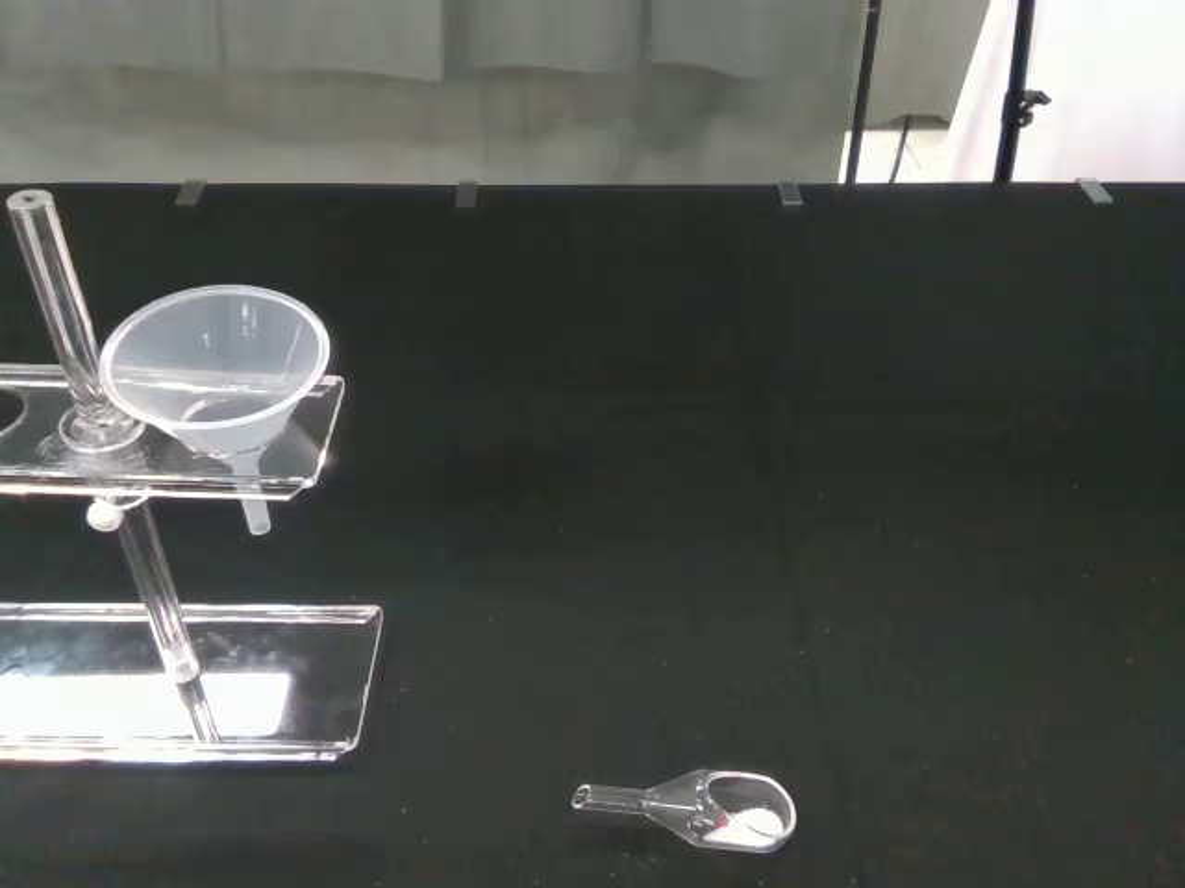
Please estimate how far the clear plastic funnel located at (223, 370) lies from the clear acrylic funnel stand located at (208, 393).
1.2 centimeters
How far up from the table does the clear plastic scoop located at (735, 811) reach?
1.6 centimeters
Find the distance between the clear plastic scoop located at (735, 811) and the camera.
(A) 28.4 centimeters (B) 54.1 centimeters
(B) 54.1 centimeters
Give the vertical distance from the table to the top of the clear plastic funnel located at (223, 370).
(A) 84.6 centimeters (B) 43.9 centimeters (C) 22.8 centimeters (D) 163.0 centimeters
(C) 22.8 centimeters
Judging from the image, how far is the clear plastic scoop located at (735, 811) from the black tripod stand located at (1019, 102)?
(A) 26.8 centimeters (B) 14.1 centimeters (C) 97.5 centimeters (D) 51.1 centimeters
(C) 97.5 centimeters
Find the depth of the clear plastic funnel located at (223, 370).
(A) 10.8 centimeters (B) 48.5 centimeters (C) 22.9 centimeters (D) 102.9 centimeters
(B) 48.5 centimeters
